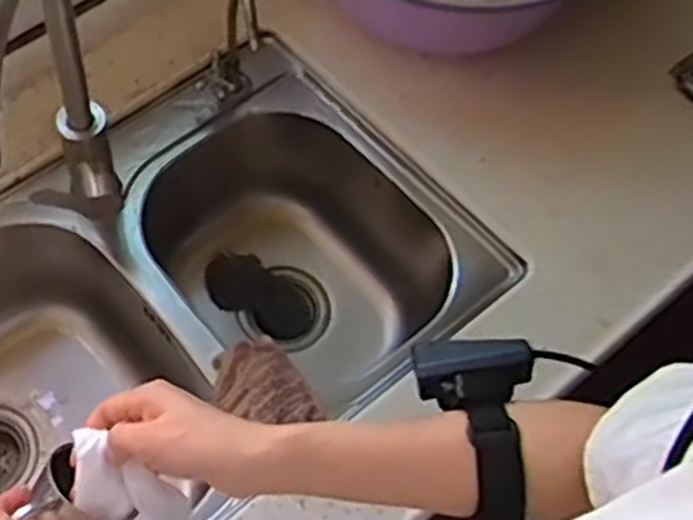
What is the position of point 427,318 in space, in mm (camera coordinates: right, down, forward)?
(79, 59, 897)

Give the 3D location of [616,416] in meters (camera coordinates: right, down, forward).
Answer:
(0.138, 0.081, 0.480)

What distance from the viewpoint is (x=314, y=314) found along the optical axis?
3.272ft

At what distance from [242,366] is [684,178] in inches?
18.75

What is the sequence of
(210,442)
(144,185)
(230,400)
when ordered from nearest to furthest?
(210,442) → (230,400) → (144,185)

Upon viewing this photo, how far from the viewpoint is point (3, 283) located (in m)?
0.889

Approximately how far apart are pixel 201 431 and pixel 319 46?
551 millimetres

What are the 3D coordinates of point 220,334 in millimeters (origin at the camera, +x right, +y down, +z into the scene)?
(-144, 85, 962)

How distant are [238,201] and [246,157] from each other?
0.228 ft

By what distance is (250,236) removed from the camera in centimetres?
104.0

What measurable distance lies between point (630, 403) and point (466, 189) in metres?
0.425

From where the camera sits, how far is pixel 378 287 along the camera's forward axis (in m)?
1.002

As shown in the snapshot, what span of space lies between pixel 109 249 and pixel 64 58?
0.223 meters

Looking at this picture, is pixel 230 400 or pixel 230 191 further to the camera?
pixel 230 191

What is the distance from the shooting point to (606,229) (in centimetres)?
87.4

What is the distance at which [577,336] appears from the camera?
81.8cm

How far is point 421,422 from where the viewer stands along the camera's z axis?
51.3 cm

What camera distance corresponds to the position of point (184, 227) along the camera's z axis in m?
1.038

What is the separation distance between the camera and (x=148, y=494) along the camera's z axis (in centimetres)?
53.6

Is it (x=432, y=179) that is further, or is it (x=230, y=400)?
(x=432, y=179)

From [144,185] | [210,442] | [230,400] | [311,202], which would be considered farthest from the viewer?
[311,202]

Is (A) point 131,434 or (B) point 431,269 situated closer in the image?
(A) point 131,434

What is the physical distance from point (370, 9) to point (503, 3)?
0.474 ft
